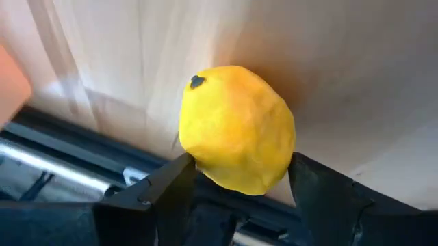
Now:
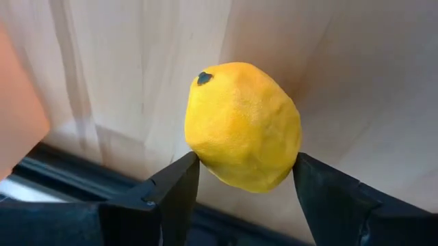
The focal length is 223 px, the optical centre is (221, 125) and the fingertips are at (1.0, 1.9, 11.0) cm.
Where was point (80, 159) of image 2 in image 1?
[72, 125]
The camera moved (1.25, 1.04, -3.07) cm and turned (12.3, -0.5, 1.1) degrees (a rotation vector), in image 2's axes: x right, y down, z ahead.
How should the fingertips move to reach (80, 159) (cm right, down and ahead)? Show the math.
In image 1: (72, 125)
Lens distortion: small
Corrected for the turn = (72, 125) rotated by (-12.3, 0.5, -1.1) degrees = (72, 176)
Disparity in y = 176 - 159 = 17 px
Pixels from centre = 176 - 125 = 51 px
Depth = (focal length * move down - pixels from centre * move ahead) / disparity = (223 * 1.04 - 51 * (-3.07)) / 17 = (231.92 - (-156.57)) / 17 = 388.49 / 17 = 22.9 cm
Right of the camera ≈ -14.6 cm
Down from the camera ≈ 3.6 cm
From the fingertips = (right, down, depth) - fingertips = (-14.6, 3.6, 22.9) - (1.0, 1.9, 11.0) = (-15.6, 1.7, 11.9) cm
If I closed now, would that point be between the fingertips? no
